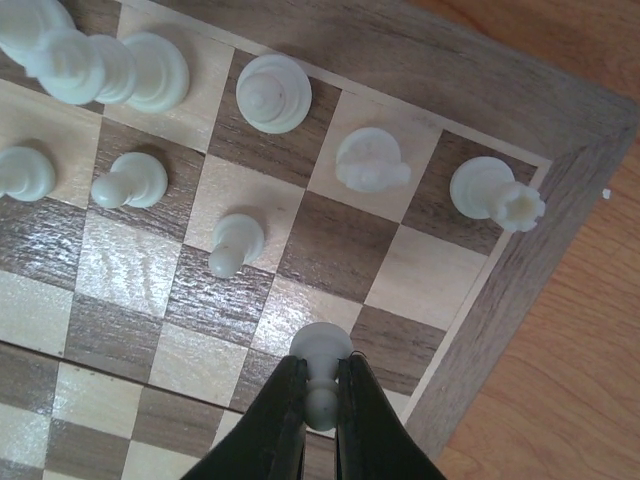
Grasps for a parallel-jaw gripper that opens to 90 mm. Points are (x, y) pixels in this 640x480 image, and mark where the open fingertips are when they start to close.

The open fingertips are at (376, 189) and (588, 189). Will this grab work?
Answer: No

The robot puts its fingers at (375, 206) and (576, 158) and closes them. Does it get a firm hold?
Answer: No

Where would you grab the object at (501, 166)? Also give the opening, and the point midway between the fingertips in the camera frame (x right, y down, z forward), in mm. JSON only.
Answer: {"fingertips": [[448, 243], [523, 135]], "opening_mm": 35, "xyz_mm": [46, -13, 109]}

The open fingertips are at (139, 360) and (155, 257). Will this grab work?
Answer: No

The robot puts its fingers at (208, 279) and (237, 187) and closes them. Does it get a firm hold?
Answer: Yes

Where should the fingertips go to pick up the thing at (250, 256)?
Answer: [[224, 286], [249, 189]]

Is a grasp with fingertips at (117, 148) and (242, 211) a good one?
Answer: No

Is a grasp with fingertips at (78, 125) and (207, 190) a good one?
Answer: No

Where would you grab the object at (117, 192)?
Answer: [[73, 177], [195, 184]]

